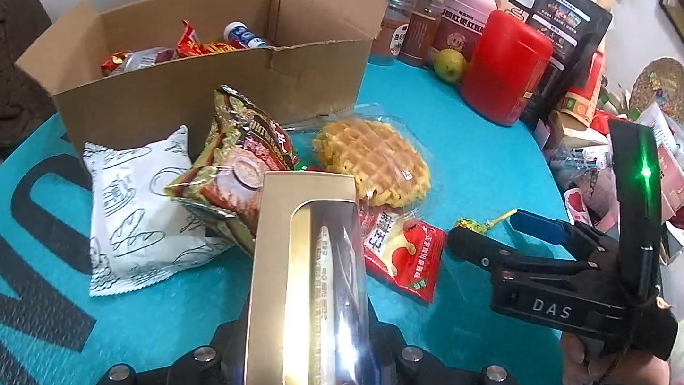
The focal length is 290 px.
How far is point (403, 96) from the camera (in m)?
0.312
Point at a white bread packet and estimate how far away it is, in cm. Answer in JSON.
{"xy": [144, 237], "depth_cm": 12.9}
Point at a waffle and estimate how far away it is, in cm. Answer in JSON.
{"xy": [391, 175], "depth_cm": 18.2}
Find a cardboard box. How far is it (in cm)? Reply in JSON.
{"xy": [323, 21], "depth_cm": 23.7}
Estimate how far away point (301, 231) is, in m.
0.099
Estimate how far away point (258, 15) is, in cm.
32.6
